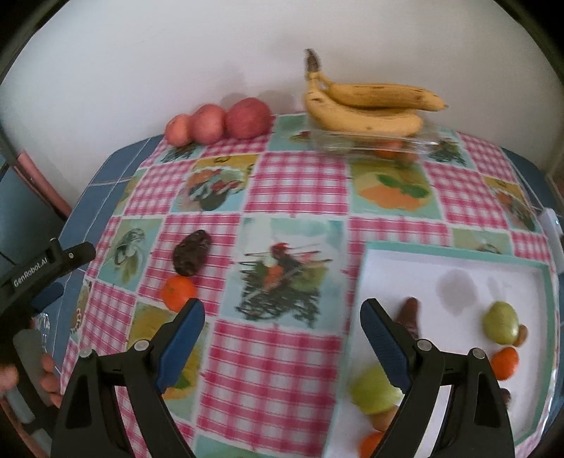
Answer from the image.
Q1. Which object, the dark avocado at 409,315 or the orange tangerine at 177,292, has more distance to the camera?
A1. orange tangerine

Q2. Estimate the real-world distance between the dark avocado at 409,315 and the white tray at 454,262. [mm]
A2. 90

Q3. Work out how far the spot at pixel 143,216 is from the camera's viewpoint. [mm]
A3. 298

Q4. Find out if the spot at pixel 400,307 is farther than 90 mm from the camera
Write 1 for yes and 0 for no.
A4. 1

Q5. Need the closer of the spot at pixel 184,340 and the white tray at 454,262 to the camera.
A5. spot at pixel 184,340

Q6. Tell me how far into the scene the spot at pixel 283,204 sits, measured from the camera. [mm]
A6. 251

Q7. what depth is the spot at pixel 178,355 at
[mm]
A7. 74

